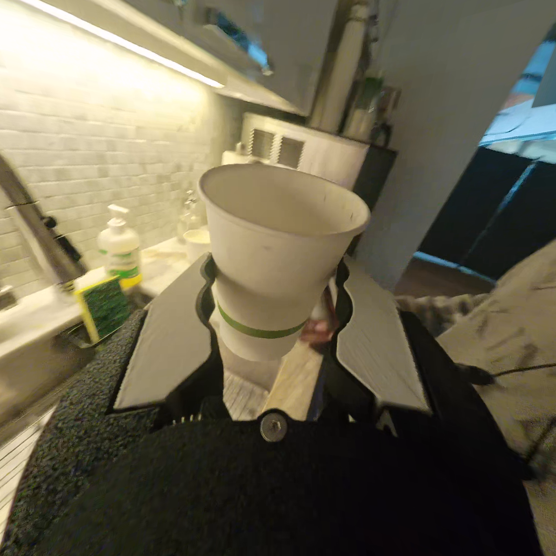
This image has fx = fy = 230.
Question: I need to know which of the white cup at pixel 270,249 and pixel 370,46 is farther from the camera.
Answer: pixel 370,46

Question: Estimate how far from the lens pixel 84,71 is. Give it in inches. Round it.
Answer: roughly 17in

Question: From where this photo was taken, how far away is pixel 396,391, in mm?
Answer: roughly 63mm

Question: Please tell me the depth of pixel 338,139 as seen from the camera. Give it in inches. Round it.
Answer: roughly 32in

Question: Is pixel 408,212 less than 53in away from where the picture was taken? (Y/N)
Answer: N

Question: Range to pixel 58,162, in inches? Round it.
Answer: roughly 18in

